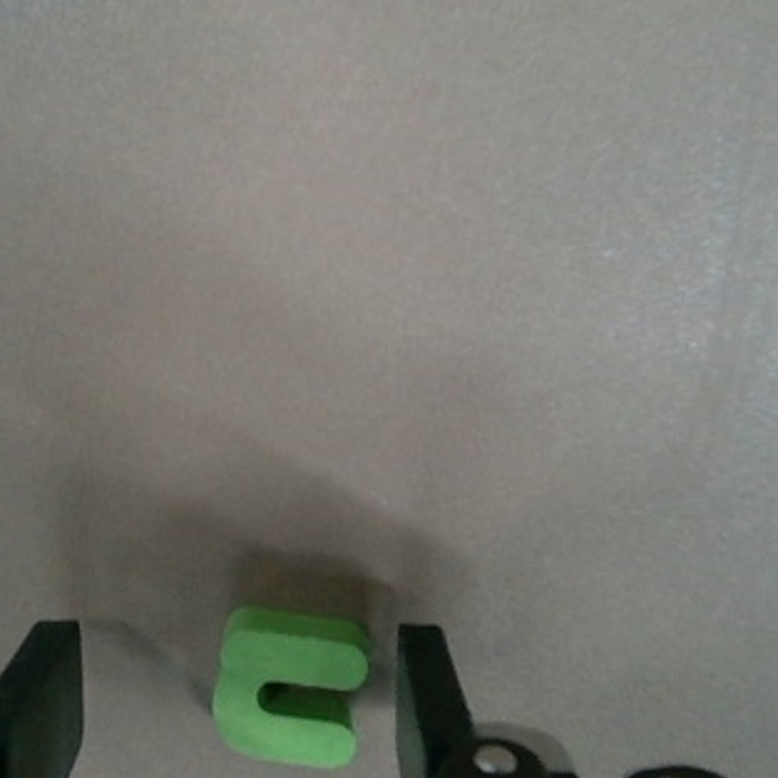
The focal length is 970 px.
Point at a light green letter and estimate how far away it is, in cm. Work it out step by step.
Location: (292, 682)
Edges: (279, 761), (300, 613)
Size in the image = √((300 - 279)² + (761 - 613)²) = 149 px
Real size ≈ 2.4 cm
Depth = focal length · real size / size in the image = 970 · 2.4 / 149 = 15.6 cm
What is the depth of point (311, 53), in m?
0.144
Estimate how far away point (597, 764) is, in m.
0.165
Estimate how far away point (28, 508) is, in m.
0.158
